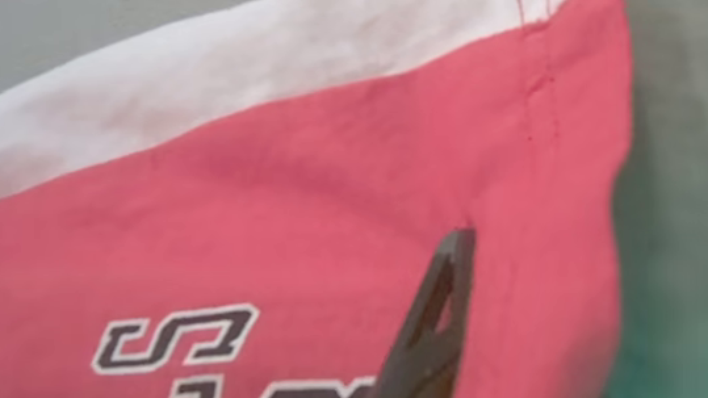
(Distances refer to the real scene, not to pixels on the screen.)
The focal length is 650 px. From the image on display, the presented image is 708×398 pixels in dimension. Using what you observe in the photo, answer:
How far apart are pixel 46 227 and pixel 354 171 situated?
0.073m

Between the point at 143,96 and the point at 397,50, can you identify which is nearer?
the point at 397,50

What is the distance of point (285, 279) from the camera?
0.111 metres

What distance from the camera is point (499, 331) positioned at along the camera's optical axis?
74mm

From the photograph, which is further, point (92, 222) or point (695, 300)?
point (92, 222)

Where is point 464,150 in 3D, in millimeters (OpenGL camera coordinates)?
(18, 8, -103)

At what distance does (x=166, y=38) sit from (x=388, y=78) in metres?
0.056

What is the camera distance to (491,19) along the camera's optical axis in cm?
11.2

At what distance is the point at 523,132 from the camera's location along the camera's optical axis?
0.315 ft

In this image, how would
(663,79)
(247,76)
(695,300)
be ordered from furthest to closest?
(247,76) → (663,79) → (695,300)

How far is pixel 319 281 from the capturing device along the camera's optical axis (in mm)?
108

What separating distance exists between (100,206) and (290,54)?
0.050 meters

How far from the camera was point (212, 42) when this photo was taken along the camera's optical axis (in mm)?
142

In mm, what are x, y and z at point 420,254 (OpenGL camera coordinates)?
(11, -9, -102)

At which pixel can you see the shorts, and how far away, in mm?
(99, 196), 146 mm

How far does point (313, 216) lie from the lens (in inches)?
4.64

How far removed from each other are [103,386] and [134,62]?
0.070m

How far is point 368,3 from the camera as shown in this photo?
0.127m
